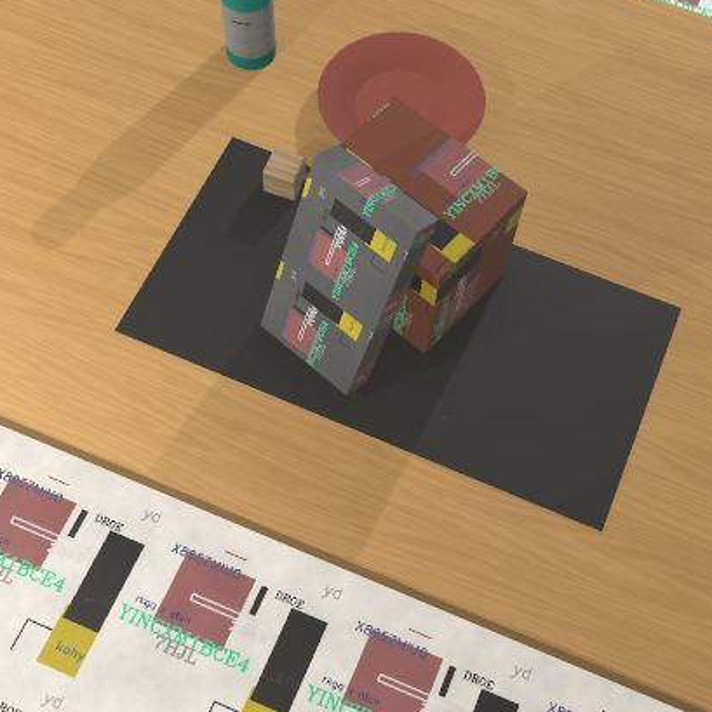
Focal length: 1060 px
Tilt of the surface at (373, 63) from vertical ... 64°
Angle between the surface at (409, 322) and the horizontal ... 90°
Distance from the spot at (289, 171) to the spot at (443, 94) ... 175 mm
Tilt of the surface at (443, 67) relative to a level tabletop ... 24°
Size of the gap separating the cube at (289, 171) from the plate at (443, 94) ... 39 mm
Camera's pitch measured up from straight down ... 28°
